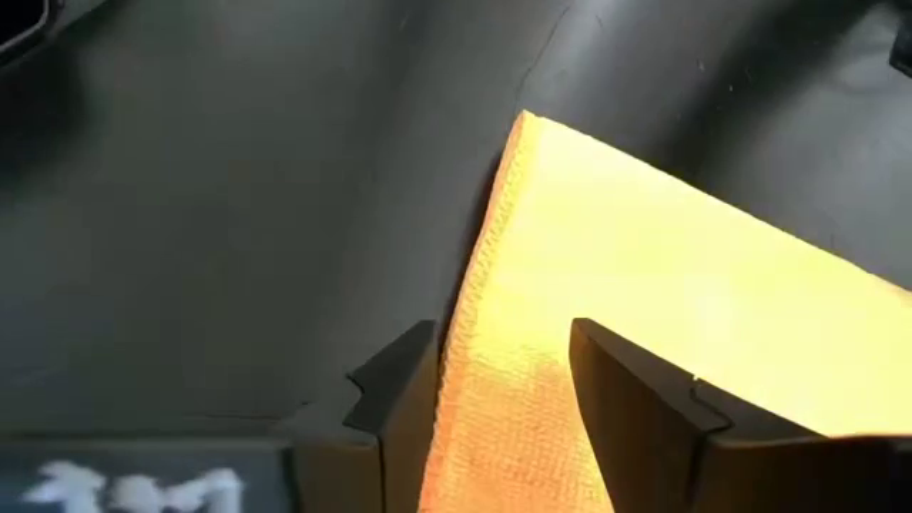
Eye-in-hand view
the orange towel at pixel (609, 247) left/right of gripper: right
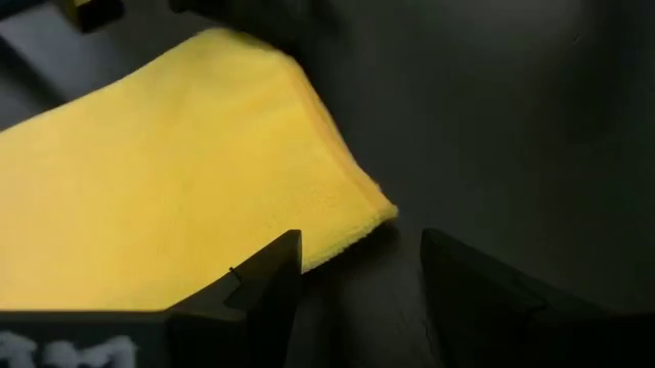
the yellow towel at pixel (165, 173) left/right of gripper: left
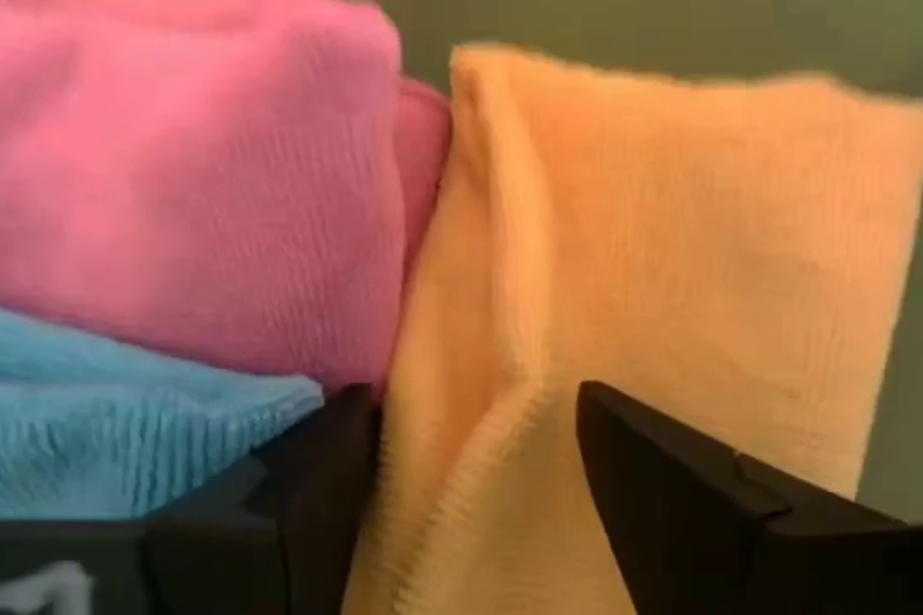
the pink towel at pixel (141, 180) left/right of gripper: left
